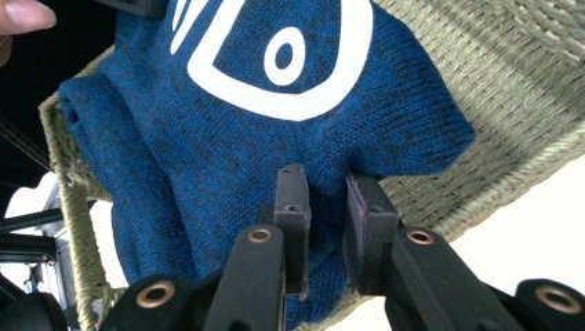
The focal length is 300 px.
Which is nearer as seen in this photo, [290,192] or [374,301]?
[290,192]

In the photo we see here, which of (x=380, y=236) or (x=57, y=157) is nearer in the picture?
(x=380, y=236)

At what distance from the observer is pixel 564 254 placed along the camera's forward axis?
8.12 inches

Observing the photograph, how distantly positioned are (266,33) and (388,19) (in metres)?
0.06

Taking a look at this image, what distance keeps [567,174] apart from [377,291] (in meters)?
0.23

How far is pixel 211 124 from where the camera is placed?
14.7 cm

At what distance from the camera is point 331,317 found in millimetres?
111

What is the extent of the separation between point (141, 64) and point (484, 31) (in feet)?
0.94

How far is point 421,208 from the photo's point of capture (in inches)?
9.52

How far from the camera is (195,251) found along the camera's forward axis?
13.7 centimetres

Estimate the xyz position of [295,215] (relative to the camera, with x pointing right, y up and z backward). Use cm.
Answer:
(0.1, -1.2, -7.3)

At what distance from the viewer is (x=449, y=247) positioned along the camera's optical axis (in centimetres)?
6.4

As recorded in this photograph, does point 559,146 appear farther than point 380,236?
Yes

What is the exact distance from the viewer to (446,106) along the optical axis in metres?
0.08

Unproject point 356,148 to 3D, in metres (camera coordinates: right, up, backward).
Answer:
(0.019, 0.005, -0.089)

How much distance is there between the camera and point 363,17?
0.09 m

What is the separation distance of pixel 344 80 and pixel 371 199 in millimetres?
37

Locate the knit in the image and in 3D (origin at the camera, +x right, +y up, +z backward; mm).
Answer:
(228, 159), at (-29, 3, -137)
